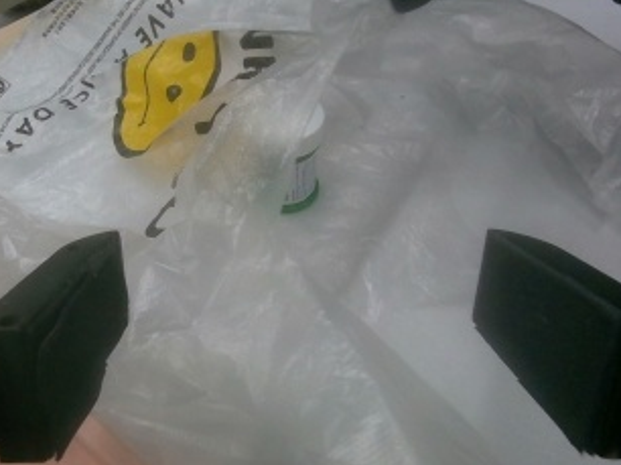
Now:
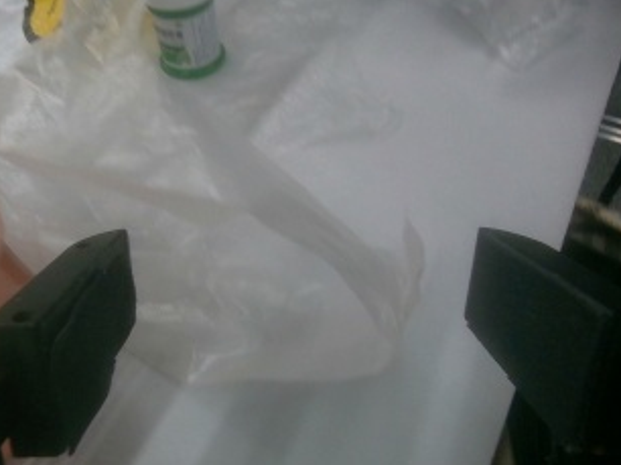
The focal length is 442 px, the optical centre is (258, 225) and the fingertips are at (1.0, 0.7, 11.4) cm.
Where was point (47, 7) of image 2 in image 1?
[138, 118]
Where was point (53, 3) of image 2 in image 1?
[144, 114]
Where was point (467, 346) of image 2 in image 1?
out of view
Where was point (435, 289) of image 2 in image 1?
out of view
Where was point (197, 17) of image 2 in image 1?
[304, 162]
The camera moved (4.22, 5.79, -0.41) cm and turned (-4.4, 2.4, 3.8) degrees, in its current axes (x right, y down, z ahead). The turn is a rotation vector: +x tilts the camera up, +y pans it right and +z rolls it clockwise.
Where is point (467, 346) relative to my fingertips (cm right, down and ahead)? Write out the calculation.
Same point in image 1: out of view, so can't triangulate
Estimated depth ≈ 16.7 cm
Right of the camera = (x - centre x) · depth / focal length = (467 - 258) · 16.7 / 442 = 7.9 cm
Down from the camera = (y - centre y) · depth / focal length = (346 - 225) · 16.7 / 442 = 4.6 cm
Offset = (right, down, depth) - fingertips = (7.9, 4.6, 16.7) - (1.0, 0.7, 11.4) = (6.9, 3.9, 5.3) cm
Between the fingers? no
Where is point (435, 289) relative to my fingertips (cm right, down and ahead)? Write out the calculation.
Same point in image 1: out of view, so can't triangulate
Estimated depth ≈ 18.0 cm
Right of the camera = (x - centre x) · depth / focal length = (435 - 258) · 18.0 / 442 = 7.2 cm
Down from the camera = (y - centre y) · depth / focal length = (289 - 225) · 18.0 / 442 = 2.6 cm
Offset = (right, down, depth) - fingertips = (7.2, 2.6, 18.0) - (1.0, 0.7, 11.4) = (6.2, 1.9, 6.6) cm
Between the fingers? no
